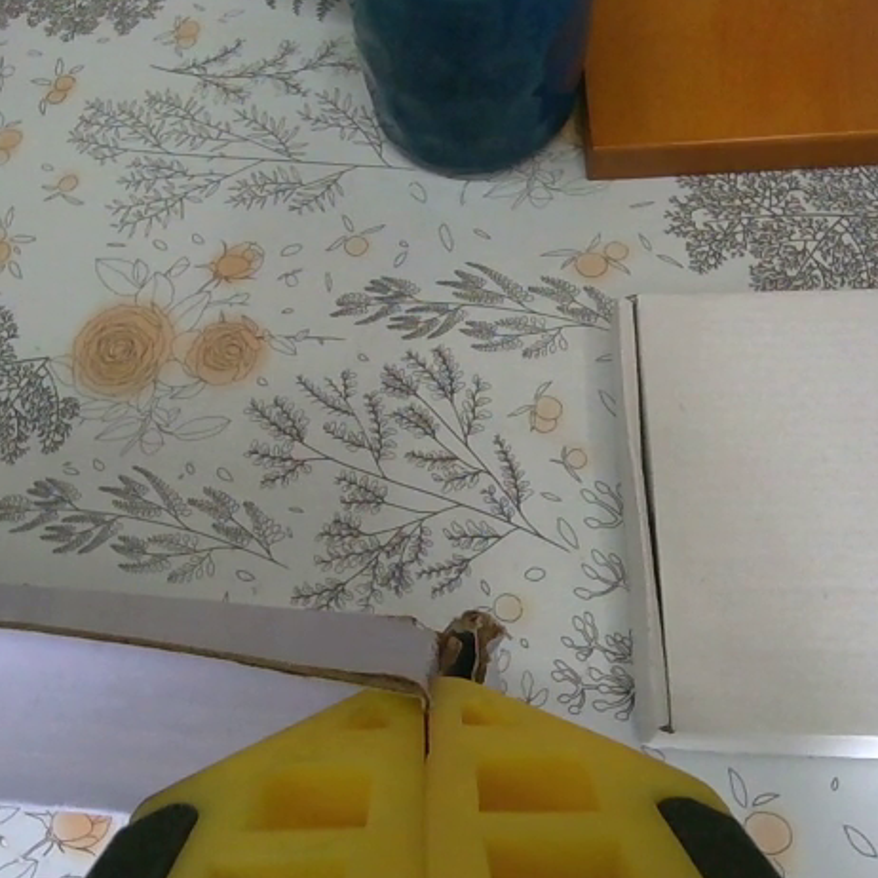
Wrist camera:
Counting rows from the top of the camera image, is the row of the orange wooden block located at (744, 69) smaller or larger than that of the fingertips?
smaller

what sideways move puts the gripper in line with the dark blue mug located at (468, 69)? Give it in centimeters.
right by 1.7 centimeters

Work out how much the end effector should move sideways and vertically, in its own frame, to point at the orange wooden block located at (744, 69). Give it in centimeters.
right by 12.5 centimeters, then up by 8.1 centimeters

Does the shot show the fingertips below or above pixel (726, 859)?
above

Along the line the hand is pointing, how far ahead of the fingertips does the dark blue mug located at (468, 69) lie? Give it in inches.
7.8 inches

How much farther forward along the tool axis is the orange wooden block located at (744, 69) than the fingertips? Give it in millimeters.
242 millimeters

